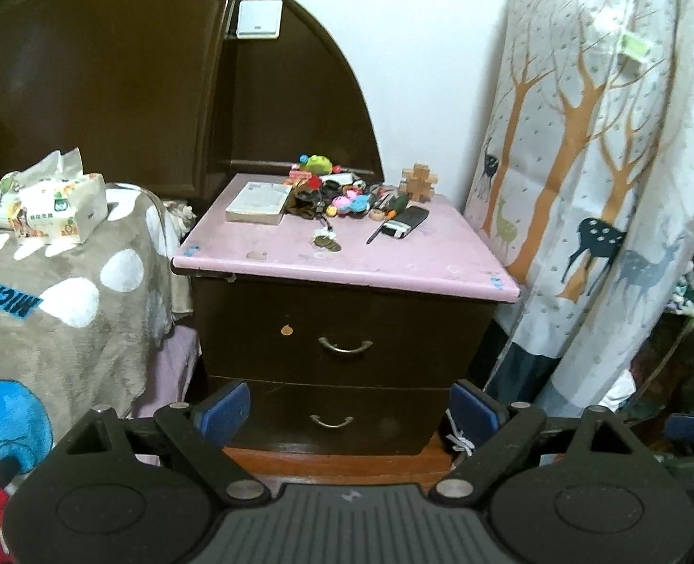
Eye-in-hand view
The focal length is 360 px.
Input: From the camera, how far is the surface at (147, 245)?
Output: 46.3 centimetres
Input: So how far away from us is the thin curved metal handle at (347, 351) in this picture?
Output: 51.4 centimetres
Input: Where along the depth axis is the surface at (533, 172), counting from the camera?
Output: 45.8 centimetres
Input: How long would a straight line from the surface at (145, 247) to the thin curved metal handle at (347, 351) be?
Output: 33.4 centimetres
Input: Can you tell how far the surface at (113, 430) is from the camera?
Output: 7.0 centimetres
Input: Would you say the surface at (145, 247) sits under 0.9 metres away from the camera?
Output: Yes
